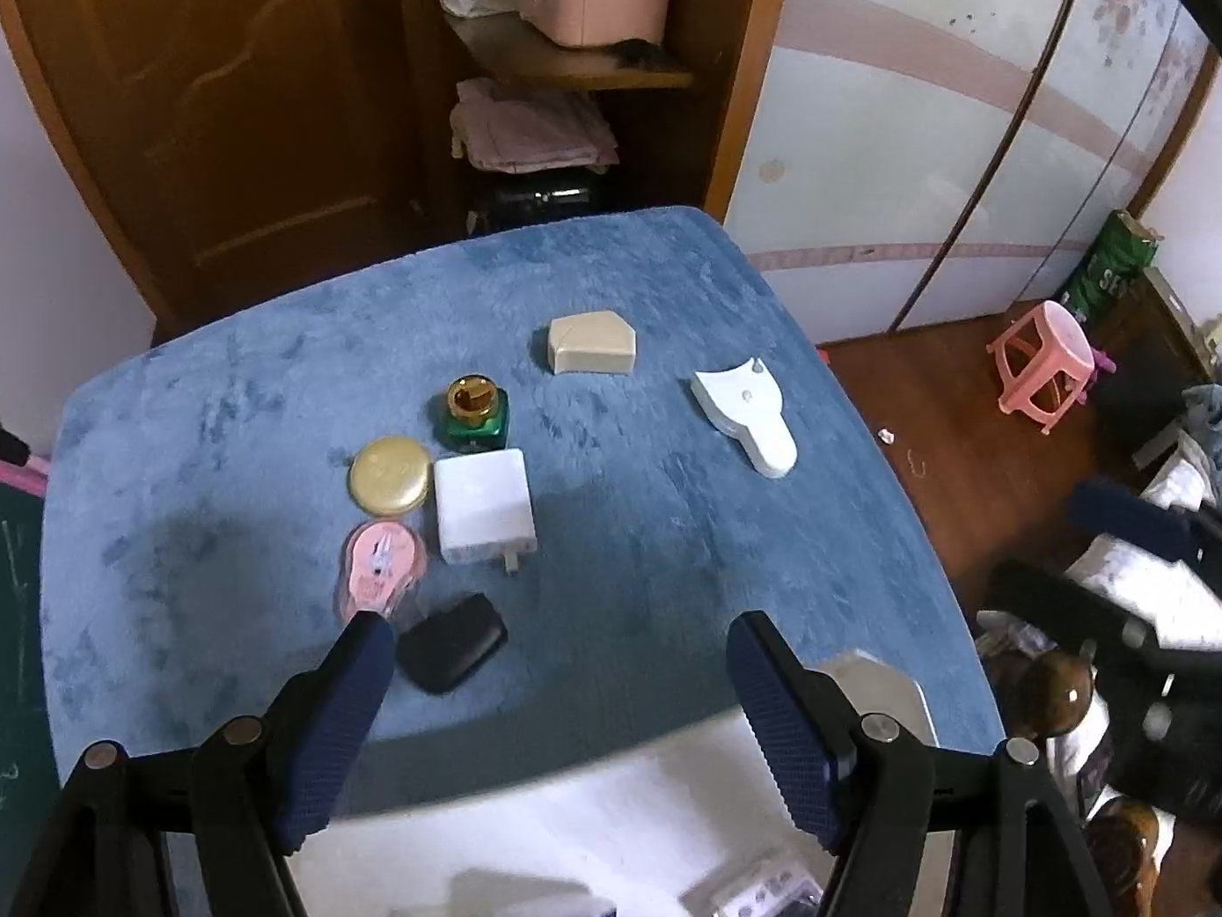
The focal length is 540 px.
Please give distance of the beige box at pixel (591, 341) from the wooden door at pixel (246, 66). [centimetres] 107.2 cm
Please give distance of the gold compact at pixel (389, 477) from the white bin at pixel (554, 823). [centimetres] 21.7 cm
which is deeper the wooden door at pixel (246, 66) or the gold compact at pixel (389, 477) the wooden door
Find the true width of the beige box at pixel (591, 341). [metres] 0.060 m
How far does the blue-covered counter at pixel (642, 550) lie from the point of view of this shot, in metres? 0.311 m
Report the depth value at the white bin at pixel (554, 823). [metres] 0.242 m
